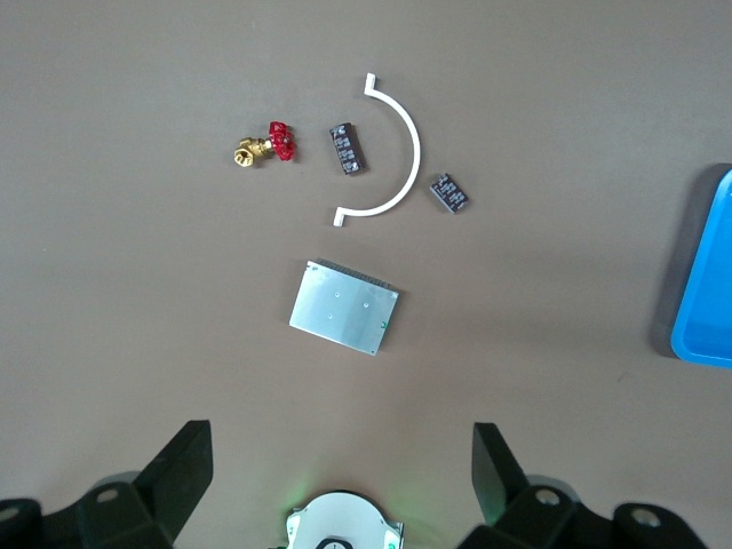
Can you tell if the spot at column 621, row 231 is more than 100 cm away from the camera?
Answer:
No.
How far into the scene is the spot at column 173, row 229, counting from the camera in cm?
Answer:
~64.7 cm.
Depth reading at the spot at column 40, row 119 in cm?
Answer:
~62.7 cm.
